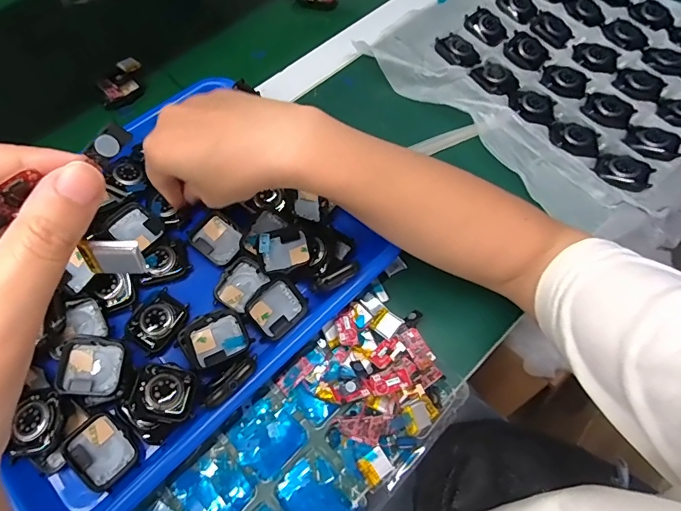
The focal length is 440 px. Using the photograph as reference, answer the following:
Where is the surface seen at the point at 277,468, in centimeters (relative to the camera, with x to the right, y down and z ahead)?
(-4.5, 14.6, 30.0)

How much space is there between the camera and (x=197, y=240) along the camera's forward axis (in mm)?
346

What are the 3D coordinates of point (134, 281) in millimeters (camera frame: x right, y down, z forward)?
(-160, 20, 320)

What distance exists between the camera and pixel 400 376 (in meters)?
0.312

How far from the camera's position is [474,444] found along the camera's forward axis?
0.421 metres

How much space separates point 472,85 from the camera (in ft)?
1.522

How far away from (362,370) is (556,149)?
0.284 m

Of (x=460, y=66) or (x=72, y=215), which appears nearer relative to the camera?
(x=72, y=215)

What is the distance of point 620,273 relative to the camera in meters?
0.282

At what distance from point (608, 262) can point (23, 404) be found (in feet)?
1.245

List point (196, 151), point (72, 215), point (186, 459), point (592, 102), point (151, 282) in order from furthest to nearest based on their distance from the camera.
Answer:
1. point (592, 102)
2. point (151, 282)
3. point (186, 459)
4. point (196, 151)
5. point (72, 215)

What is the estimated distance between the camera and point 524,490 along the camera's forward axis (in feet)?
1.310

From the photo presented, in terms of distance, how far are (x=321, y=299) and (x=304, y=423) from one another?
9.1 centimetres

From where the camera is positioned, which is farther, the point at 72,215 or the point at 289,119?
the point at 289,119

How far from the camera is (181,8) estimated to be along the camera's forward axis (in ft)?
6.288

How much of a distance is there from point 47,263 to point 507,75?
1.549ft

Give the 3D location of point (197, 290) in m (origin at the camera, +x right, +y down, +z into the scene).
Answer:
(-0.115, 0.028, 0.336)

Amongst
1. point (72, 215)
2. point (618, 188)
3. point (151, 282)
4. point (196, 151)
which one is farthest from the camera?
point (618, 188)

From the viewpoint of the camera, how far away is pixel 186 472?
292 mm

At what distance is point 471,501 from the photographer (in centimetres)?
40.2

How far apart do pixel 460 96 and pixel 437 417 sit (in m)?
0.307

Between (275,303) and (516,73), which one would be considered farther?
(516,73)

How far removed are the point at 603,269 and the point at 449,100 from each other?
0.767 feet
